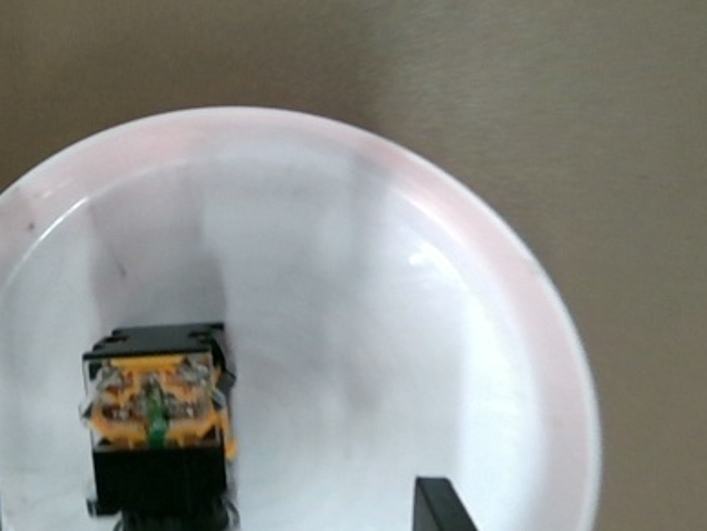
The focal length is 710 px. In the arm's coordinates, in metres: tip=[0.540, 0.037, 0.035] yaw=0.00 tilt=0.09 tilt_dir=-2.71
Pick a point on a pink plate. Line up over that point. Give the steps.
Pink plate: at (401, 343)
Spot straight below the gripper: (219, 468)
Offset right in the image ≈ 0.048 m
Offset up in the image ≈ 0.025 m
Image right, in the arm's axes = (cos(yaw), sin(yaw)) = (cos(0.00), sin(0.00)) = (1.000, 0.000)
Image up, in the arm's axes = (-sin(yaw), cos(yaw)) = (0.000, 1.000)
Move = offset right × image right + offset up × image up = 0.048 × (1.000, 0.000) + 0.025 × (0.000, 1.000) = (0.048, 0.025) m
Target = tip + move = (0.540, 0.037) + (0.048, 0.025) = (0.588, 0.062) m
Length of the move = √(0.048² + 0.025²) = 0.054 m
Lined up before the move (within 0.02 m)? 0.054 ≥ 0.02, so no
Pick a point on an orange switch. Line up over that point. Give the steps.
Orange switch: at (157, 426)
Spot straight below the gripper: (219, 468)
Offset right in the image ≈ -0.015 m
Offset up in the image ≈ 0.012 m
Image right, in the arm's axes = (cos(yaw), sin(yaw)) = (cos(0.00), sin(0.00)) = (1.000, 0.000)
Image up, in the arm's axes = (-sin(yaw), cos(yaw)) = (0.000, 1.000)
Move = offset right × image right + offset up × image up = -0.015 × (1.000, 0.000) + 0.012 × (0.000, 1.000) = (-0.015, 0.012) m
Target = tip + move = (0.540, 0.037) + (-0.015, 0.012) = (0.525, 0.049) m
Length of the move = √((-0.015)² + 0.012²) = 0.019 m
Lined up before the move (within 0.02 m)? 0.019 < 0.02, so yes
